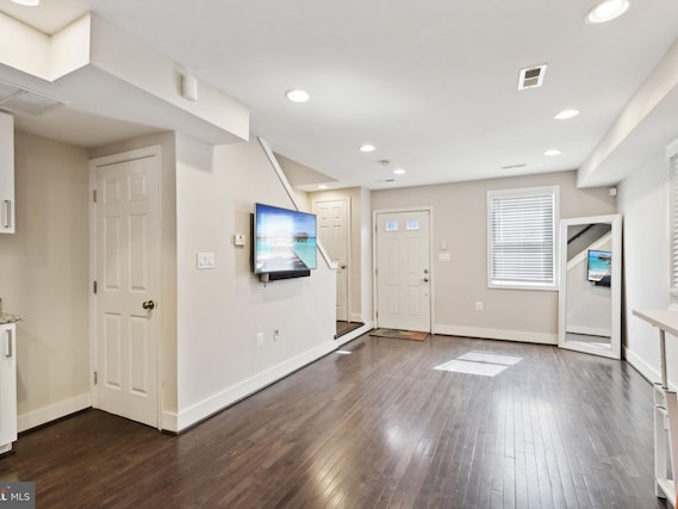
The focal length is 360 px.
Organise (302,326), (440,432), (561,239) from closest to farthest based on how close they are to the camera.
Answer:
(440,432), (302,326), (561,239)

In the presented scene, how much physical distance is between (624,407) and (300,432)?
109 inches

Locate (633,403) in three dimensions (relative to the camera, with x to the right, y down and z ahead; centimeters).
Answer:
(258, 131, 321)

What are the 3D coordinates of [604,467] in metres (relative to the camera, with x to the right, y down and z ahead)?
(1.64, 1.31, 2.25)

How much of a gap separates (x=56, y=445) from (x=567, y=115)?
4740 mm

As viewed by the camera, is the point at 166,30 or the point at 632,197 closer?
the point at 166,30

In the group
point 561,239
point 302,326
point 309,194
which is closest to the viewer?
point 302,326

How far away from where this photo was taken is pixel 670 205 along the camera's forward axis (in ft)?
11.1

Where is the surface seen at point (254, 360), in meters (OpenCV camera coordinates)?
(-0.83, 1.04, 3.53)

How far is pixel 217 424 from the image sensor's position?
284cm

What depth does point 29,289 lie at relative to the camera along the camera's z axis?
2773 mm

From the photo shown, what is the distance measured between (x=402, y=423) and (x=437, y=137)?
271cm

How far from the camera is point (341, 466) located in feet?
7.43

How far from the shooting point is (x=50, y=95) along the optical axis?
6.87 feet

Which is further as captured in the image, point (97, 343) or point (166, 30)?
point (97, 343)

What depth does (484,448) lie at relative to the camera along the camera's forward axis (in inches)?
97.4

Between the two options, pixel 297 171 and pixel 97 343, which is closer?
pixel 97 343

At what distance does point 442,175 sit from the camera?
17.8 ft

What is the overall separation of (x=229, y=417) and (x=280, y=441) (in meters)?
0.63

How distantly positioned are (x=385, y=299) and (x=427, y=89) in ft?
14.0

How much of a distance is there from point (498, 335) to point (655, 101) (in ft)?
13.0

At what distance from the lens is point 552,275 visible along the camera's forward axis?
5.37 meters

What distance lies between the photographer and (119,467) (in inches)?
88.7
